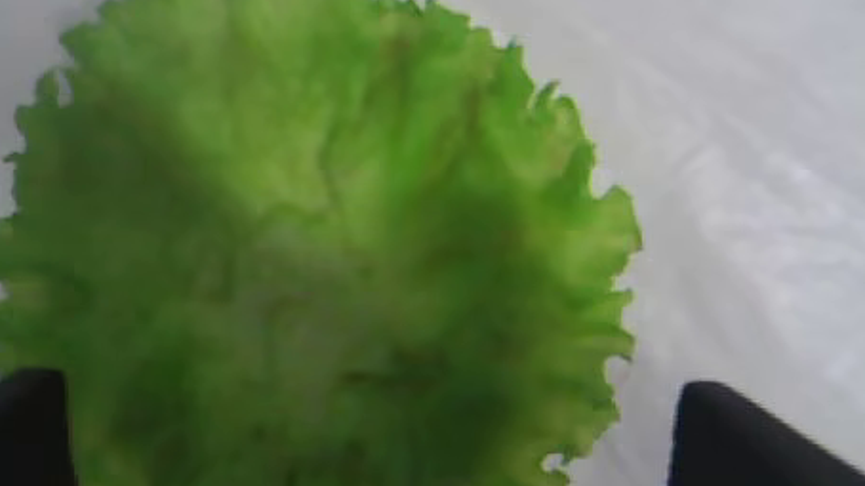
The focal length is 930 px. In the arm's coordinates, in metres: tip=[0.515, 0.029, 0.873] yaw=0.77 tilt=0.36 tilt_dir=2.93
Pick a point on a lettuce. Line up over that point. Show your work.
Lettuce: pixel (309, 250)
Where the gripper would land: (427, 359)
Offset right in the image ~ -0.021 m
Offset up in the image ~ 0.018 m
Image right, in the arm's axes = (cos(yaw), sin(yaw)) = (cos(0.77), sin(0.77)) = (0.718, 0.696)
Image up, in the arm's axes = (-sin(yaw), cos(yaw)) = (-0.696, 0.718)
Move = offset right * image right + offset up * image up = -0.021 * (0.718, 0.696) + 0.018 * (-0.696, 0.718) = (-0.028, -0.002) m
New position = tip + move = (0.515, 0.029) + (-0.028, -0.002) = (0.487, 0.027) m
Length of the move = sqrt((-0.028)**2 + (-0.002)**2) = 0.028 m
Lined up to begin with (within 0.02 m)? 0.028 >= 0.02, so no
